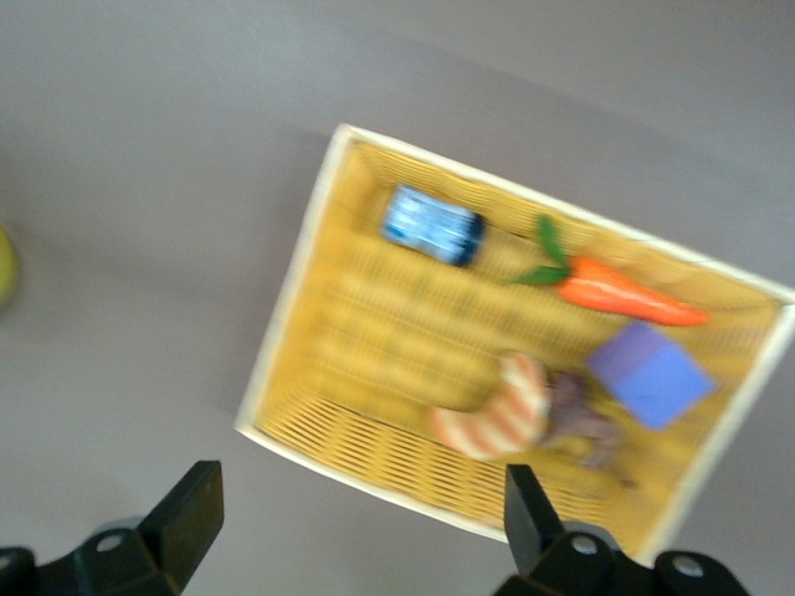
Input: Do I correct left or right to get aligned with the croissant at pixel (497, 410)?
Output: right
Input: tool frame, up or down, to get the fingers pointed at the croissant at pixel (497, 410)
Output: down
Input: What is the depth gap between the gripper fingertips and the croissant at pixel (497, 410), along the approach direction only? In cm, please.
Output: 27.0
